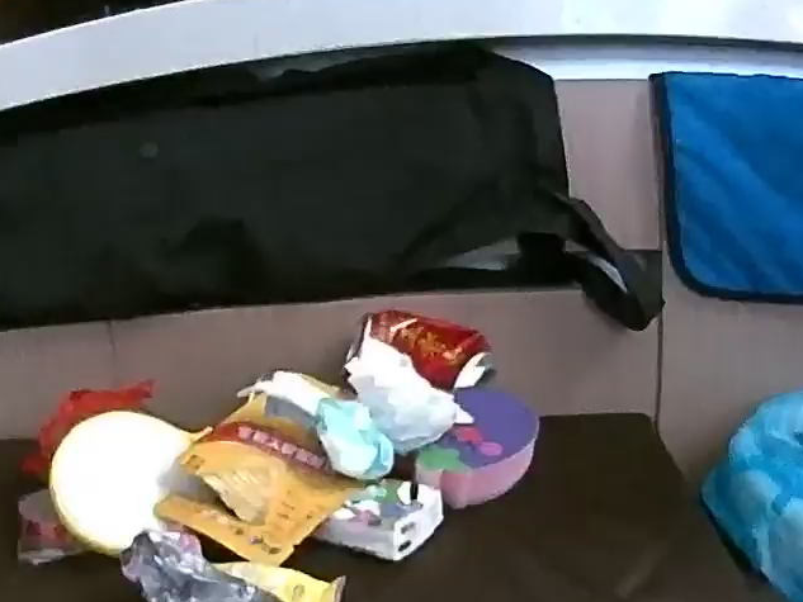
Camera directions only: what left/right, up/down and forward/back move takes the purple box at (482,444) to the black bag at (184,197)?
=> 20.2 centimeters to the left / 18.0 centimeters up / 7.3 centimeters forward
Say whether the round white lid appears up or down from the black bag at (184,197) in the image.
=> Down
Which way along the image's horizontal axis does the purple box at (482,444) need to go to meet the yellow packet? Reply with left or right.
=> Left
